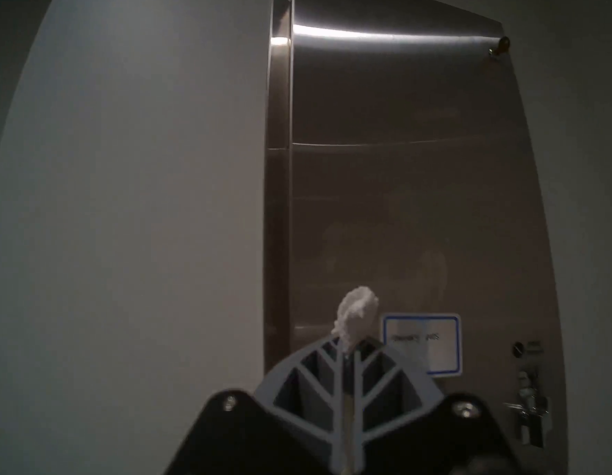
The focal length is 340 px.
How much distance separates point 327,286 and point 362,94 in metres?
0.211

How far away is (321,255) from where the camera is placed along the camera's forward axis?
11.76 inches

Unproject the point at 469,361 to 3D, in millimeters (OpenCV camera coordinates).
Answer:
(156, 119, 298)

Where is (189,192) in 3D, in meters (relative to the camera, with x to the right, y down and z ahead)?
(-0.128, -0.049, 0.375)

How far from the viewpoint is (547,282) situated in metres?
0.340

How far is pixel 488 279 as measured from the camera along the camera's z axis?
1.067 ft

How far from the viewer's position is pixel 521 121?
1.315ft

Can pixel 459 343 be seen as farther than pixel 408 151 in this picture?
No

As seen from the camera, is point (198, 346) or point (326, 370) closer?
point (326, 370)

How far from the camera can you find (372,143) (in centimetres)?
34.0

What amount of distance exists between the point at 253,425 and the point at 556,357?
38.5cm

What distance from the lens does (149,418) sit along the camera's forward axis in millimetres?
313

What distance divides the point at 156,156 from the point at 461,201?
0.339 metres

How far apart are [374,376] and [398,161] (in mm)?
278

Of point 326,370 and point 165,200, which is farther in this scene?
point 165,200

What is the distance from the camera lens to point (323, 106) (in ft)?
1.113

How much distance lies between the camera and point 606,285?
0.433 meters

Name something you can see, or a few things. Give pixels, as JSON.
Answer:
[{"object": "small white tuft", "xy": [357, 317]}]
